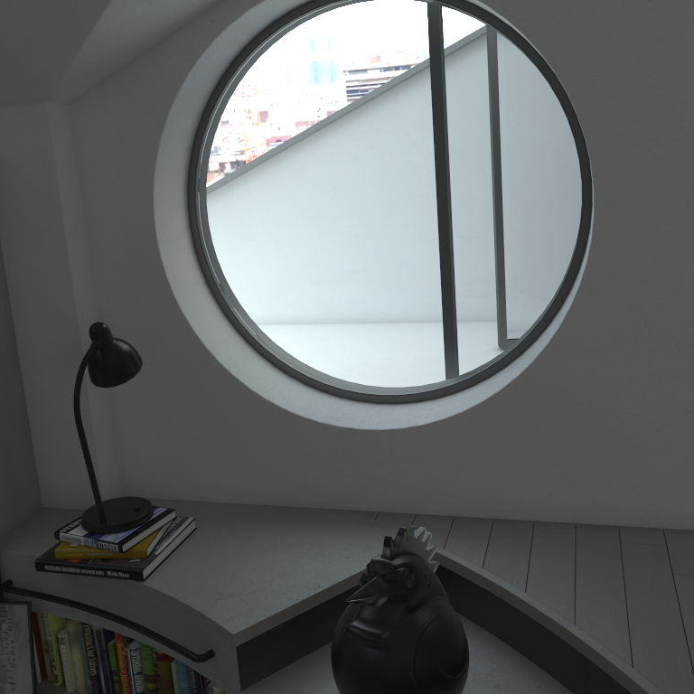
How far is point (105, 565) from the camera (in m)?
2.639
